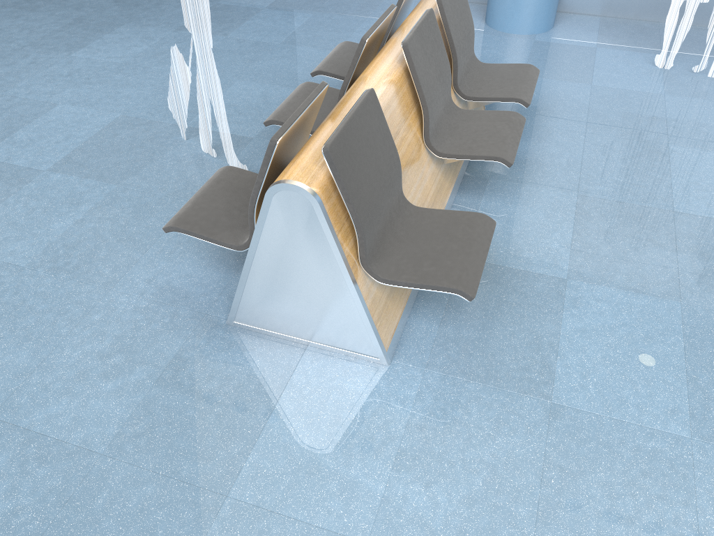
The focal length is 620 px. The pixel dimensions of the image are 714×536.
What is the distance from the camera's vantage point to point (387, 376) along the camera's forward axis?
2442 mm

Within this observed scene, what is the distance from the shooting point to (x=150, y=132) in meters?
3.95

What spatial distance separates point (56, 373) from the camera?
8.07 feet

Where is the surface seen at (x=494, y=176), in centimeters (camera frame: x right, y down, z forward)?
(79, -53, 354)

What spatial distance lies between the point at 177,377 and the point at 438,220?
4.02 ft

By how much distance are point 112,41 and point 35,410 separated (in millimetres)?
3772

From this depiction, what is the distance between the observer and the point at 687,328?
2.64 metres

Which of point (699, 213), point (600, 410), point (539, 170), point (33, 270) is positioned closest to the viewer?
point (600, 410)

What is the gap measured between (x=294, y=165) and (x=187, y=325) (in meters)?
0.94

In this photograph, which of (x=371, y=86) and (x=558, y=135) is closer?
(x=371, y=86)

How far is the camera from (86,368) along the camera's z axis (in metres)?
2.48

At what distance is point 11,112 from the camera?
4167 millimetres

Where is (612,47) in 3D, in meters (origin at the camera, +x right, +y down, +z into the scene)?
(2.06, -1.78, 4.99)

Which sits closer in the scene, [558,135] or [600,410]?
[600,410]

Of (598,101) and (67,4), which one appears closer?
(598,101)

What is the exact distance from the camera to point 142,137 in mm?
3902

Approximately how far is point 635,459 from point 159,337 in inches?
74.7

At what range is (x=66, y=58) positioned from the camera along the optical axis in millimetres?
4846

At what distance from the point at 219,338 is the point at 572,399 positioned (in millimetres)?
1433

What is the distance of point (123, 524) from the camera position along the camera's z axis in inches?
78.2

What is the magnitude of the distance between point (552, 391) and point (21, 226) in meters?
2.71

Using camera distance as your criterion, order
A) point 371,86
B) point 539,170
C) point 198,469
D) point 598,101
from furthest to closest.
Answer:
1. point 598,101
2. point 539,170
3. point 371,86
4. point 198,469

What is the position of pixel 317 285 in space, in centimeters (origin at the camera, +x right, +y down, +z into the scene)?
(-15, 6, 233)
